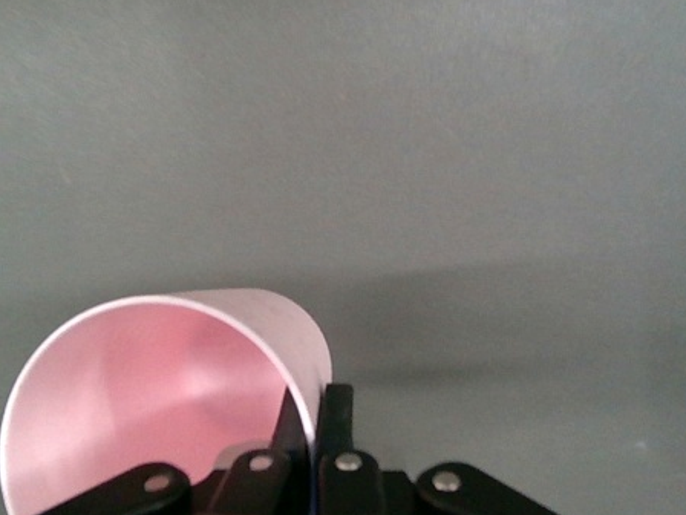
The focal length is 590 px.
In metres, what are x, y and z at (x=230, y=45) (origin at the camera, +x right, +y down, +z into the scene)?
(-0.052, -0.098, 0.267)

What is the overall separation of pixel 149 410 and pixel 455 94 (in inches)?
7.29

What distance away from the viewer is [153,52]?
10.59 inches

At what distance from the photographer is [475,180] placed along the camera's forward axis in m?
0.273

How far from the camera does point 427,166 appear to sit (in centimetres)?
27.3

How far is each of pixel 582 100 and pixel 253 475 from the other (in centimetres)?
22.4

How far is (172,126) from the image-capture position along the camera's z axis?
275 mm

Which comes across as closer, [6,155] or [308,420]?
[308,420]

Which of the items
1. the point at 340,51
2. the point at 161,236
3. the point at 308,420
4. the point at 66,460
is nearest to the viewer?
the point at 308,420

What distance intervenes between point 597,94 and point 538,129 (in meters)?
0.031

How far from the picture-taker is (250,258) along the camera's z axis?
0.937ft

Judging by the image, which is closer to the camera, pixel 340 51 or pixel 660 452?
pixel 340 51

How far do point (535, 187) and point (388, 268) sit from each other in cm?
7.8

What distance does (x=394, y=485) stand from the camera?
0.122 meters

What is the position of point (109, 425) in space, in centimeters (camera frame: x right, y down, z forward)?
(-8.1, 5.8, 20.8)

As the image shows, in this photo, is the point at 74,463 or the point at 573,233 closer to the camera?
the point at 74,463

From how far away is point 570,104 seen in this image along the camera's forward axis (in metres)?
0.265

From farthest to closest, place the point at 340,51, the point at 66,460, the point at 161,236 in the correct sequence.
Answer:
the point at 161,236 > the point at 340,51 > the point at 66,460

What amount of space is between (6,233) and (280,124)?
146mm

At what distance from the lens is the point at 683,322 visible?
282 mm

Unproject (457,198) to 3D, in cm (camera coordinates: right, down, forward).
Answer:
(5.3, -2.8, 27.5)

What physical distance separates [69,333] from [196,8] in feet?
0.524

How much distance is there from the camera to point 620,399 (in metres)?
0.291
